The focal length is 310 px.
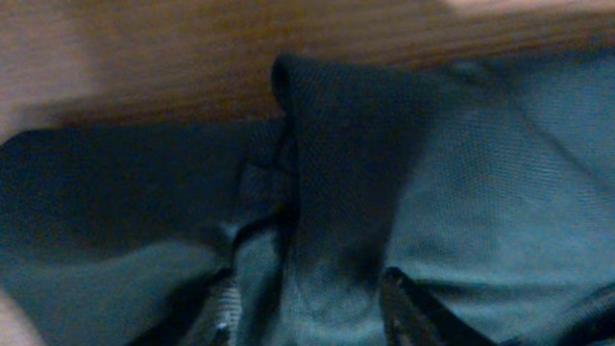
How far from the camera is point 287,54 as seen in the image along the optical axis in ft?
0.291

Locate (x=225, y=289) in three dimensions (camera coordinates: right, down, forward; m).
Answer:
(-0.023, 0.031, 0.084)

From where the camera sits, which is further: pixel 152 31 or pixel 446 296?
pixel 446 296

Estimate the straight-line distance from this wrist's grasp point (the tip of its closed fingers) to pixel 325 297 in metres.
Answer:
0.009

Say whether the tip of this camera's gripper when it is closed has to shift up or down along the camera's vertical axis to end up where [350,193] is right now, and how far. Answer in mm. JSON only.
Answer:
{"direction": "up", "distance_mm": 28}

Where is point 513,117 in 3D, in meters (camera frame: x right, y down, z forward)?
(0.061, -0.017, 0.092)

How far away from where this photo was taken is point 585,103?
0.096 meters

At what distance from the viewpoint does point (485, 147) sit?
0.092 metres

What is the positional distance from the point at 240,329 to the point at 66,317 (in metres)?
0.056

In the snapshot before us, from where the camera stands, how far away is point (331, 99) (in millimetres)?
87

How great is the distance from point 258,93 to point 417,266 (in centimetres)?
7.4

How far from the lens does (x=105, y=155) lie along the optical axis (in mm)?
86

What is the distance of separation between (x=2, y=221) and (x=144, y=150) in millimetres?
40

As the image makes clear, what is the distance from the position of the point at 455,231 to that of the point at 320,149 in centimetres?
5.0

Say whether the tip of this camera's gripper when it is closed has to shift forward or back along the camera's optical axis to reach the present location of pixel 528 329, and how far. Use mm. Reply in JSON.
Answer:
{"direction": "forward", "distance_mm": 24}

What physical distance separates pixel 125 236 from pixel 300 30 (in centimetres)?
7.7

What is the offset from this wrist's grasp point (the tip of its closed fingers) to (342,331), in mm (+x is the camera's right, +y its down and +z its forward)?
(12, 20, 10)

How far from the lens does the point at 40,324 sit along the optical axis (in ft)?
0.331

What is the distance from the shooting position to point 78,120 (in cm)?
8.9

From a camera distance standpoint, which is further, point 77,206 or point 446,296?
point 446,296

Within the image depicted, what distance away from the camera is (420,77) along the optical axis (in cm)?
9.0

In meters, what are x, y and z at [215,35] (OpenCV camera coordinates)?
(-0.026, -0.038, 0.085)

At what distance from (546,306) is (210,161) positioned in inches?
5.14

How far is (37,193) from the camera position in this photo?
0.083 meters
